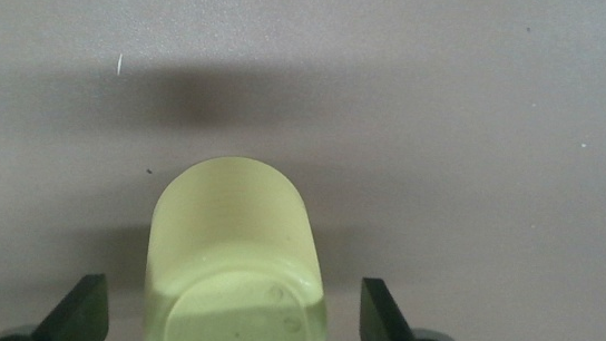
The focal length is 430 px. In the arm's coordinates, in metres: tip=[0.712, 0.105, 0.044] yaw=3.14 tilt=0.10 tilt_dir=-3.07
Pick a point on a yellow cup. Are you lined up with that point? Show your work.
Yellow cup: pixel (237, 292)
Going straight down, the gripper lands at: (238, 287)
Error right in the image: about -0.001 m
Error up in the image: about 0.017 m
Image right, in the arm's axes = (cos(yaw), sin(yaw)) = (cos(3.14), sin(3.14)) = (-1.000, 0.002)
Image up, in the arm's axes = (-sin(yaw), cos(yaw)) = (-0.002, -1.000)
Move = error right * image right + error up * image up = -0.001 * (-1.000, 0.002) + 0.017 * (-0.002, -1.000) = (0.001, -0.017) m
New position = tip + move = (0.712, 0.105) + (0.001, -0.017) = (0.713, 0.088) m
Distance to move = sqrt(0.001^2 + (-0.017)^2) = 0.017 m
Lined up (within 0.02 m)? 0.017 < 0.02, so yes
